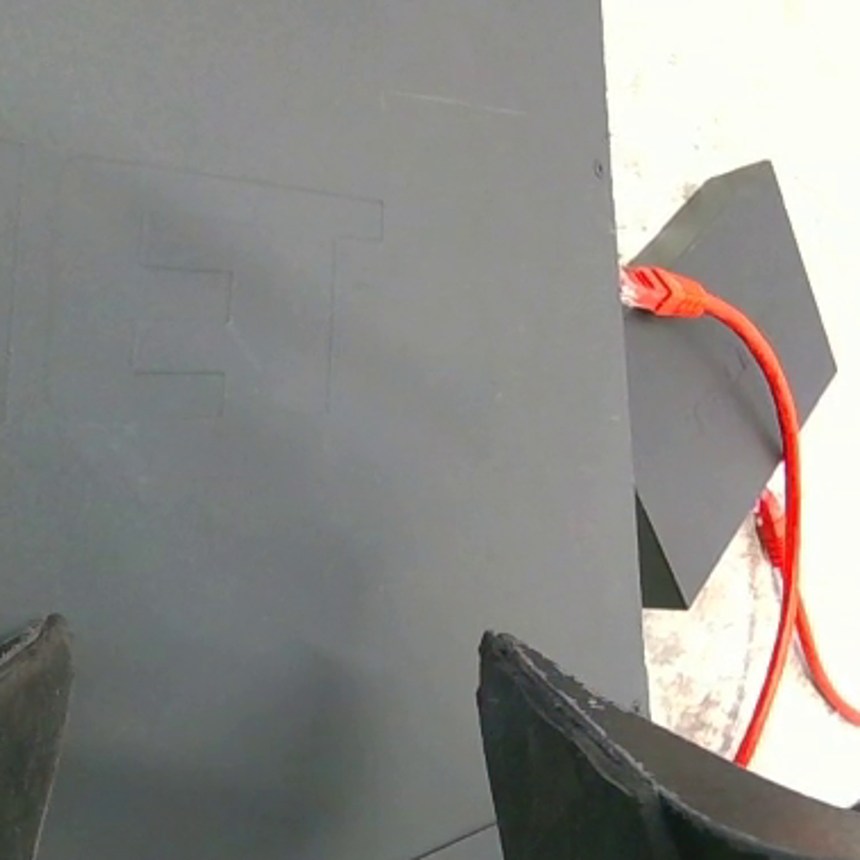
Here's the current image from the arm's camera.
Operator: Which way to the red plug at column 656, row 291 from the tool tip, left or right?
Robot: Right.
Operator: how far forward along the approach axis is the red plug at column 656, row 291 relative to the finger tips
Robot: 16.4 centimeters.
